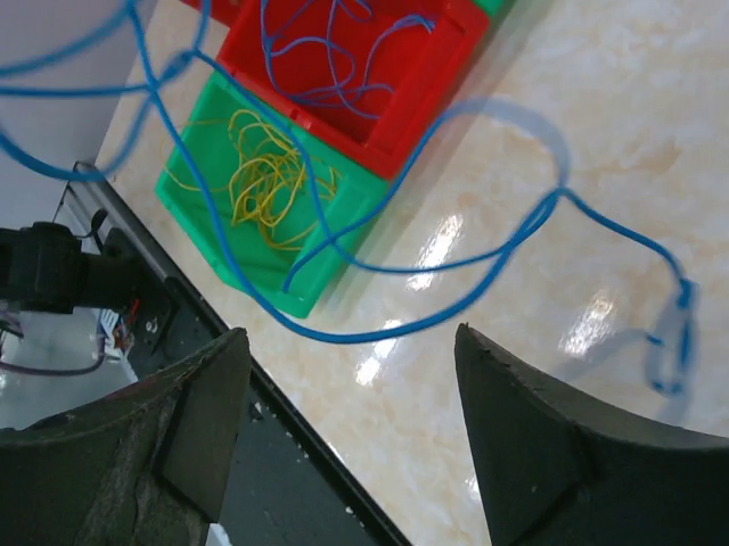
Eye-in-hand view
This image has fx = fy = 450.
how much to nudge the hand left or right for the green bin seen at (319, 273)
[inches] Reply in plain English. Answer: Laterally, the green bin seen at (319, 273) lies away from the gripper tips by 1.1 inches left.
Which direction and how far sideways to align the fingertips with the red bin seen at (399, 142)? [inches] Reply in plain English. Answer: The TCP must translate sideways to align with the red bin seen at (399, 142), by 1.1 inches right.
Along the gripper's pointing direction, how far is the fingertip plane from the red bin seen at (399, 142)? [inches] Reply in plain English. Answer: Along where the gripper points, the separation between its tips and the red bin seen at (399, 142) is 7.1 inches.
